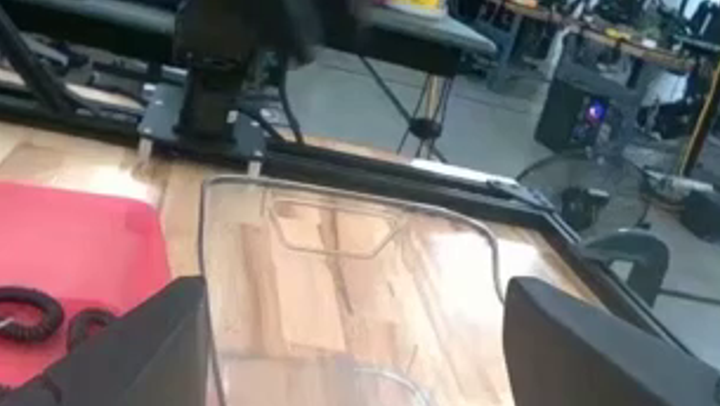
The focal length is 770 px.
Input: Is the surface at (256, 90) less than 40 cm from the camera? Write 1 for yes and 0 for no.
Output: 0
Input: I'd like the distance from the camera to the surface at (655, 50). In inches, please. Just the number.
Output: 178.6
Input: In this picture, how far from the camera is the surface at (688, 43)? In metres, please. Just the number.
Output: 4.579
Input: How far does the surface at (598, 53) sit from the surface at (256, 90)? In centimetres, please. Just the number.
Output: 444.5
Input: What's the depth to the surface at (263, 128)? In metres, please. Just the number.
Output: 0.806
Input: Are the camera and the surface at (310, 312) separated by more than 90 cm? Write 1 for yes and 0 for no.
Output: 0
